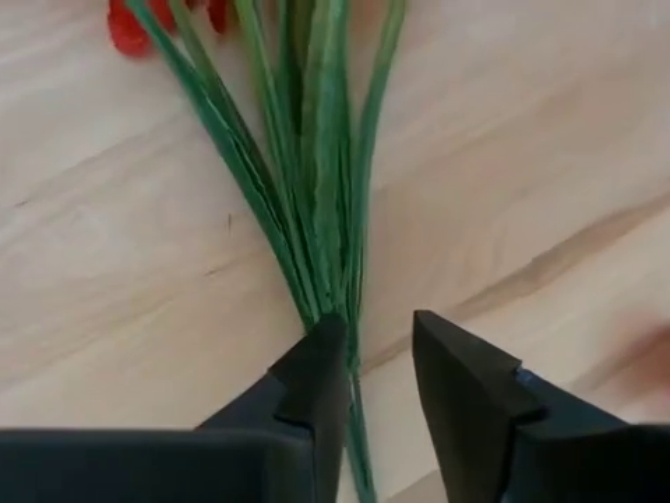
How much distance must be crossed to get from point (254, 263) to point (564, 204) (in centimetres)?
11.2

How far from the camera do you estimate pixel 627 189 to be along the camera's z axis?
6.62 inches

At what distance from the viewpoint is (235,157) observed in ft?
0.45

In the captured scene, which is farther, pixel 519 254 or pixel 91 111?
pixel 519 254

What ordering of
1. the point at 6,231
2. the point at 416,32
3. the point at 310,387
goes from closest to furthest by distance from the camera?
the point at 310,387 → the point at 6,231 → the point at 416,32

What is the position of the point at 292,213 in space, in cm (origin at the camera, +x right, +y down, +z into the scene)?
(-1.3, -1.2, 14.0)

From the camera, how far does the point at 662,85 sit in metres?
0.17

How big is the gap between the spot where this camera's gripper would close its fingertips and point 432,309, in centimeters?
5.2

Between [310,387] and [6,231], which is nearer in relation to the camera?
[310,387]

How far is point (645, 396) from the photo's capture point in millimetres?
176

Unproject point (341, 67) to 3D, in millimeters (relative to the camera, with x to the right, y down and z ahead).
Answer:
(2, -57, 141)

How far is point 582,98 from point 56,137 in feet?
0.57

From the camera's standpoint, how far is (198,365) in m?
0.14

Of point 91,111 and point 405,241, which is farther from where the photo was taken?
point 405,241

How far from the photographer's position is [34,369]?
0.433 ft

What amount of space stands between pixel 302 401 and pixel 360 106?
0.11 meters

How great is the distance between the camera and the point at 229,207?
140 mm

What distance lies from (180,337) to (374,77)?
0.337 feet

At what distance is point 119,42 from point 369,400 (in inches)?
5.32

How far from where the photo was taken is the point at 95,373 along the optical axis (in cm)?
13.5

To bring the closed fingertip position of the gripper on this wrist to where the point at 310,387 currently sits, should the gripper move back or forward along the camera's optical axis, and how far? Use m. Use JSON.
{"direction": "back", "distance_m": 0.042}

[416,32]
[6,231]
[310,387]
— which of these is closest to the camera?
[310,387]

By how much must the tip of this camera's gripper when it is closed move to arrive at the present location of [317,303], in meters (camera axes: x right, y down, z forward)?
(-0.015, -0.004, 0.034)

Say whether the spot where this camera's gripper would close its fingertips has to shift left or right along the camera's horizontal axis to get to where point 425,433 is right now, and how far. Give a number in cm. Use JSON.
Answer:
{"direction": "right", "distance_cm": 2.2}

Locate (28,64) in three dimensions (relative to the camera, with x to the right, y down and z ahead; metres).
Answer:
(-0.086, -0.052, 0.126)

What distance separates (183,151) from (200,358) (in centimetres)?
6.4

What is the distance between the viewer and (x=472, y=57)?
153mm
